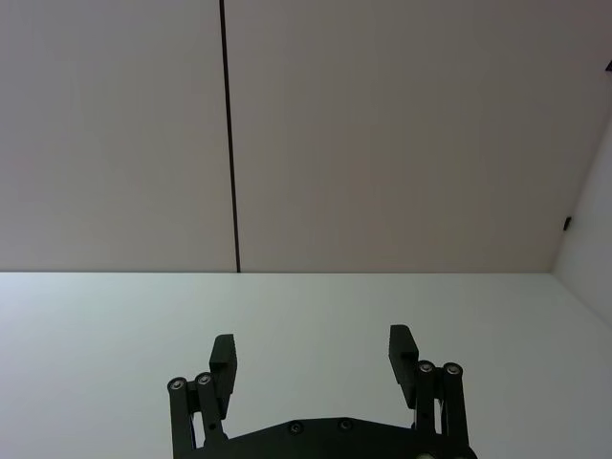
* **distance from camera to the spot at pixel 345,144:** 15.6 inches.
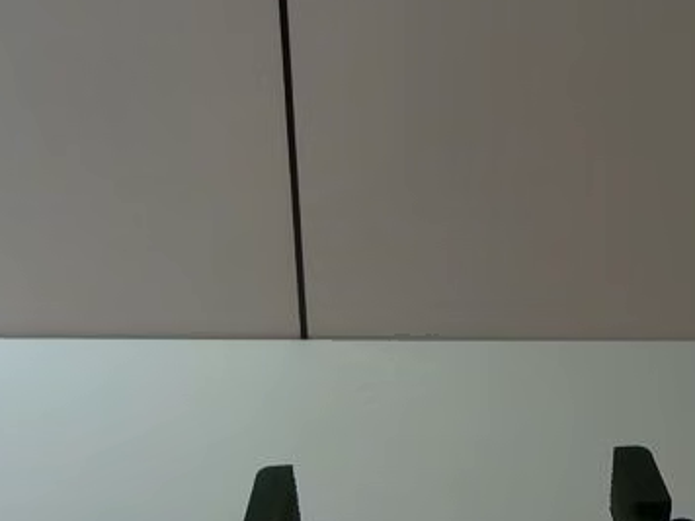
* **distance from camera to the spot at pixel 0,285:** 19.1 inches.
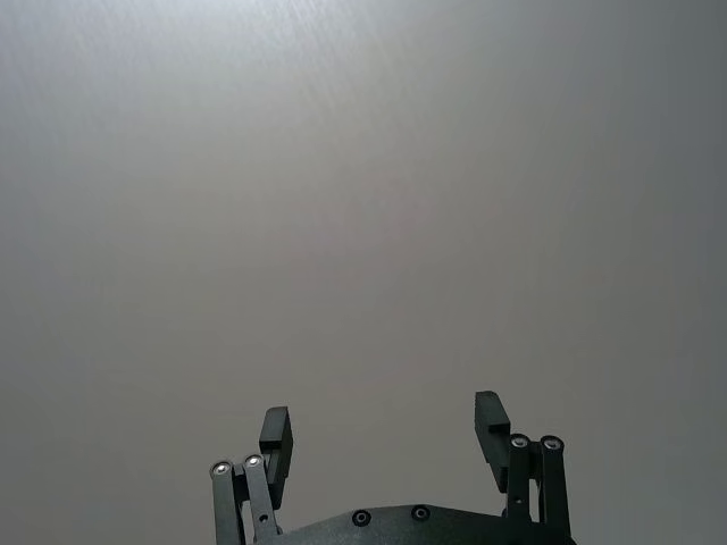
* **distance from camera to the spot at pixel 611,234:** 15.3 inches.
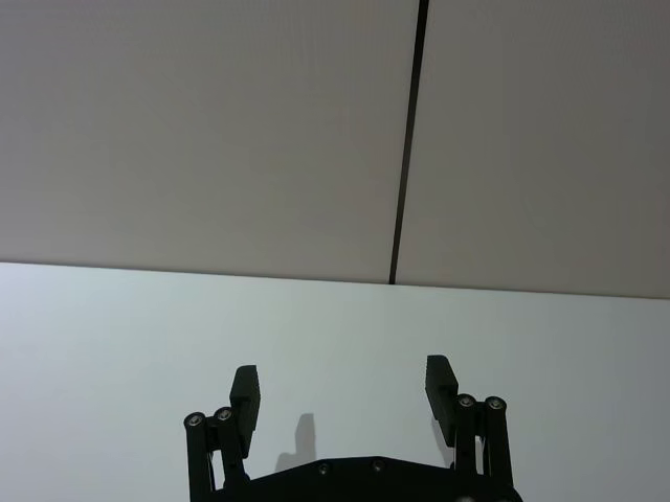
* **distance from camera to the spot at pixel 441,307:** 11.7 inches.
